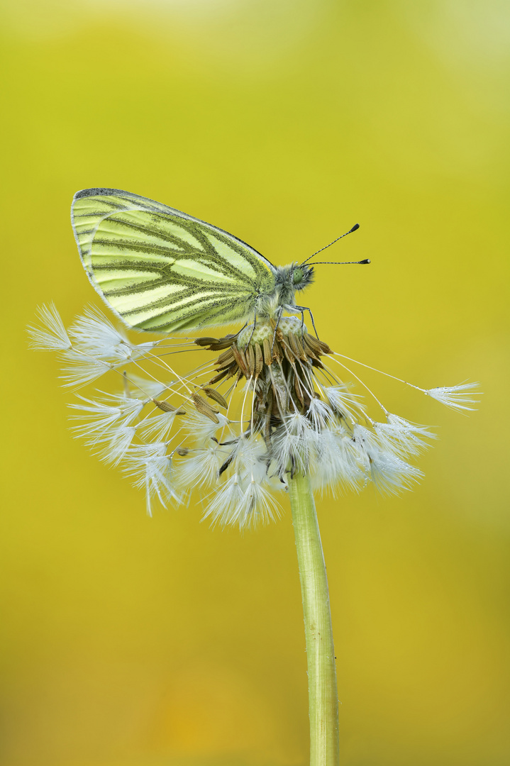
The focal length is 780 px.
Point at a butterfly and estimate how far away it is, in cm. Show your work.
Pixel: (176, 267)
Endpoints: (74, 230), (308, 310)
Size in the image = √((308 − 74)² + (310 − 230)²) = 247 px
Physical size ≈ 2.6 cm
Distance = focal length × physical size ÷ size in the image = 780 × 2.6 ÷ 247 = 8.2 cm
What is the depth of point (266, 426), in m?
0.08
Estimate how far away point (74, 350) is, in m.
0.09
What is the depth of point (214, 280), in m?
0.08
